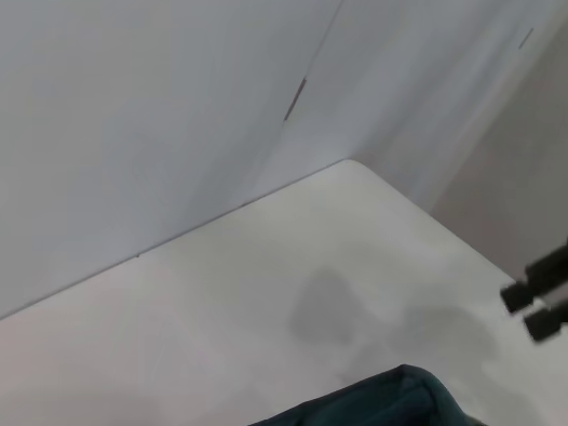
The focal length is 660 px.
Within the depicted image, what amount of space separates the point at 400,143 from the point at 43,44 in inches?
29.21

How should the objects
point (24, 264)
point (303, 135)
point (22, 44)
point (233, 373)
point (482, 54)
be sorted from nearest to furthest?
point (22, 44) < point (24, 264) < point (233, 373) < point (303, 135) < point (482, 54)

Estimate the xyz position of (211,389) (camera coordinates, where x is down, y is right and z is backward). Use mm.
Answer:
(127, -52, -474)

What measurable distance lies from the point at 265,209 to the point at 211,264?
4.55 inches

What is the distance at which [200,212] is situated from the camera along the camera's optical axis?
0.583 meters

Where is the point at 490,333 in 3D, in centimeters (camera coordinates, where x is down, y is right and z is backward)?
(12.4, 21.2, -67.0)

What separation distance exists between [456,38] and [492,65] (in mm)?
340

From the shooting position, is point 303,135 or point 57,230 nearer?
point 57,230

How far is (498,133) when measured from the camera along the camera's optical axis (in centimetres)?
168.3

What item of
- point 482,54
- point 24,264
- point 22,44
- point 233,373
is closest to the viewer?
point 22,44

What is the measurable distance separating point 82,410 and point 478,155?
1.480 m

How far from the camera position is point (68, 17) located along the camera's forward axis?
315 mm

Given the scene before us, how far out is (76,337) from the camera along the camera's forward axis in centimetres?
46.0

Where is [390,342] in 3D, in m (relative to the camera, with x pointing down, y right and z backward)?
(0.117, 0.097, -0.594)

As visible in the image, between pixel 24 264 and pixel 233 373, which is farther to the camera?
pixel 233 373

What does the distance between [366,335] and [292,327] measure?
0.076 meters

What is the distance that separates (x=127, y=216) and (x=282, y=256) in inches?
7.13

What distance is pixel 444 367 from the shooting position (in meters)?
0.600

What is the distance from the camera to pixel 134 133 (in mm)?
420

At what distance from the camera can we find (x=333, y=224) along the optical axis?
0.700 meters

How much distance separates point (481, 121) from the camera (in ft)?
4.875

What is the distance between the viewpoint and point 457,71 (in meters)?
0.963
